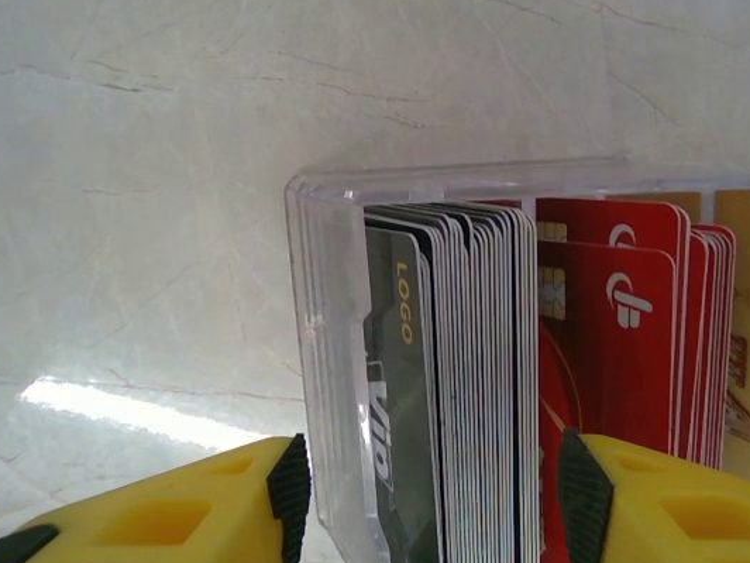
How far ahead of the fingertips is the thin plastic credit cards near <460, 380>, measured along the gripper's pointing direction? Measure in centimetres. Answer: 1.4
